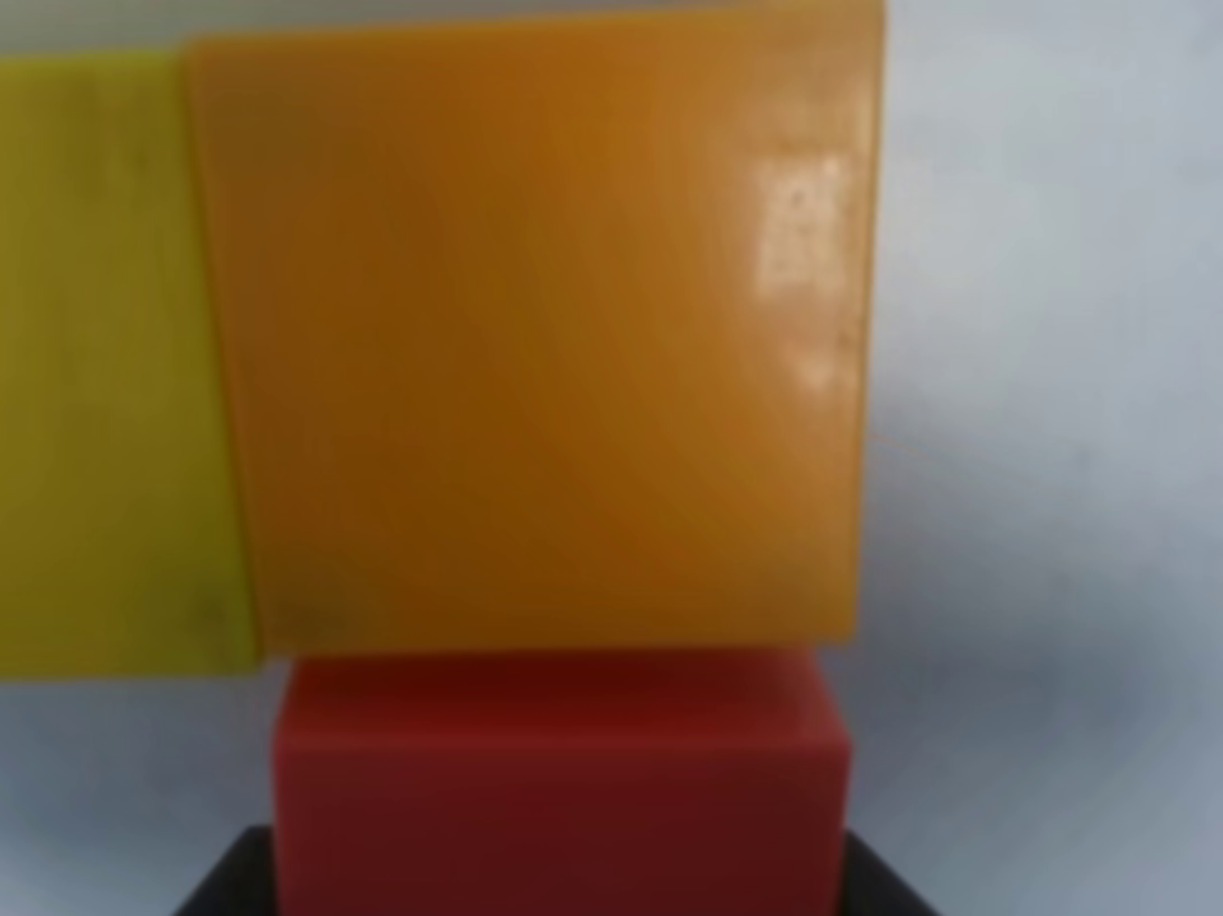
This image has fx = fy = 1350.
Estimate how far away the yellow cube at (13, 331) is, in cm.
9.0
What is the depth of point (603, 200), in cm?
8.3
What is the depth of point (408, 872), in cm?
10.0
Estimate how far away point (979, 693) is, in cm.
13.8
